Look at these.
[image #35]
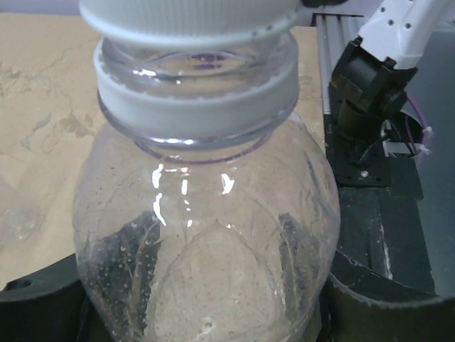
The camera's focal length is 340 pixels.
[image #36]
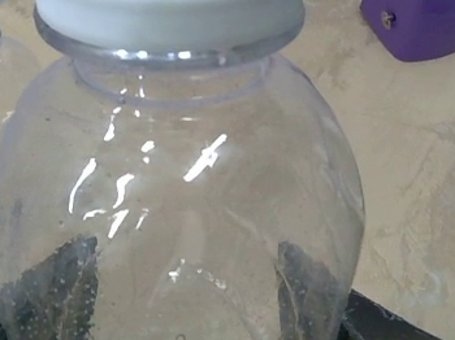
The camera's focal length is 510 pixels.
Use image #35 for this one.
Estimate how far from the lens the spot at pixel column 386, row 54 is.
Roughly 0.355 metres.

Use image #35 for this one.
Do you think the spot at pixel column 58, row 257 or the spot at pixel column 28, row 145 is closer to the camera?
The spot at pixel column 58, row 257.

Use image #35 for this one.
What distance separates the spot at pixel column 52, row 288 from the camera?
Roughly 0.071 metres.

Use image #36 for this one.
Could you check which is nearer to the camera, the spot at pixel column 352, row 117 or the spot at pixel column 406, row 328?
The spot at pixel column 406, row 328.

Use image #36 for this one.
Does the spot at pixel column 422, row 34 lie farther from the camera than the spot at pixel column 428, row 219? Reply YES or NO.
YES.

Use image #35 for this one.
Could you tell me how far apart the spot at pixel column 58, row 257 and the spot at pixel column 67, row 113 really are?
Roughly 0.240 metres.

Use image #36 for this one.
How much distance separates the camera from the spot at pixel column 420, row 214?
Roughly 0.445 metres.

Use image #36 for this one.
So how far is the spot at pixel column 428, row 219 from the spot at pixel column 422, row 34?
Roughly 0.212 metres.

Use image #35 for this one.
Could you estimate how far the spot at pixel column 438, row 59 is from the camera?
Roughly 0.575 metres.

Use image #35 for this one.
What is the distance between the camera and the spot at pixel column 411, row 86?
Roughly 0.545 metres.

